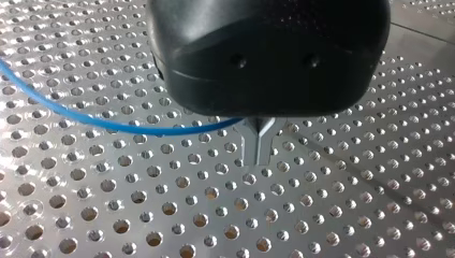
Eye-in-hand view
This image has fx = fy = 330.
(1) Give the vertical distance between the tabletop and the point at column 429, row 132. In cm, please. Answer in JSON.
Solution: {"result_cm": 0.0}
